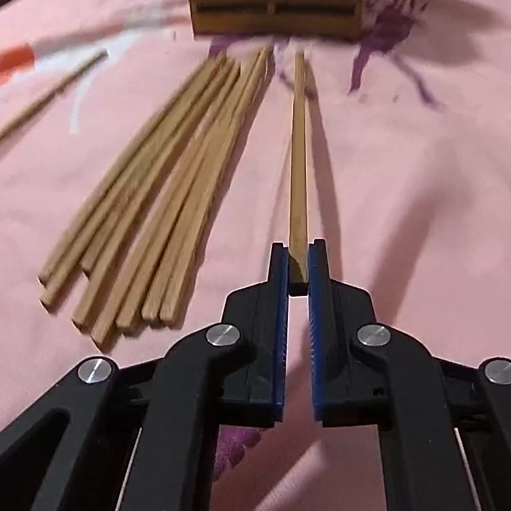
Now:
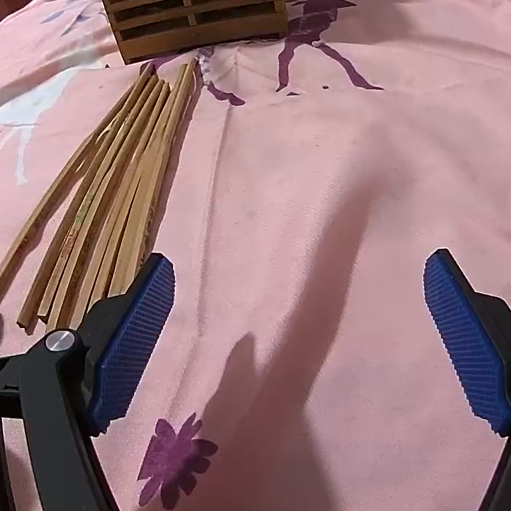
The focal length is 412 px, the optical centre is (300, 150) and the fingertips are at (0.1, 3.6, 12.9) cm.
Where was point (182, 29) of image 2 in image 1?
[260, 16]
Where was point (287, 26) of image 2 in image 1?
[360, 33]
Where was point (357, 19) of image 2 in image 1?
[428, 38]
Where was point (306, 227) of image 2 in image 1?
[377, 224]
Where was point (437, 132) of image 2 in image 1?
[496, 159]
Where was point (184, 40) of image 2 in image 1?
[259, 26]
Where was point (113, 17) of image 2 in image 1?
out of view
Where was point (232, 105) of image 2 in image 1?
[302, 98]
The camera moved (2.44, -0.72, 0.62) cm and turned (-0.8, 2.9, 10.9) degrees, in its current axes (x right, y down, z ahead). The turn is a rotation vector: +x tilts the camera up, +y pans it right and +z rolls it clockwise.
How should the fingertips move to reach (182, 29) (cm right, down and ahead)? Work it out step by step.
In image 1: (260, 16)
Lens distortion: too large to triangulate
Depth by eye ≈ 30.6 cm
Right of the camera ≈ -9.3 cm
Down from the camera ≈ -9.5 cm
Offset = (right, down, depth) - fingertips = (-9.3, -9.5, 30.6) - (0.1, 3.6, 12.9) = (-9.4, -13.1, 17.7) cm
Would closing now pinch that exact spot? no
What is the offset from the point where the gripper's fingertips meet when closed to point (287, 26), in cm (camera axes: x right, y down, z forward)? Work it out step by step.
In image 1: (360, 33)
Lens distortion: too large to triangulate
Depth by eye ≈ 31.7 cm
Right of the camera ≈ -1.0 cm
Down from the camera ≈ -9.8 cm
Offset = (right, down, depth) - fingertips = (-1.0, -9.8, 31.7) - (0.1, 3.6, 12.9) = (-1.1, -13.4, 18.8) cm
Would closing now pinch that exact spot? no
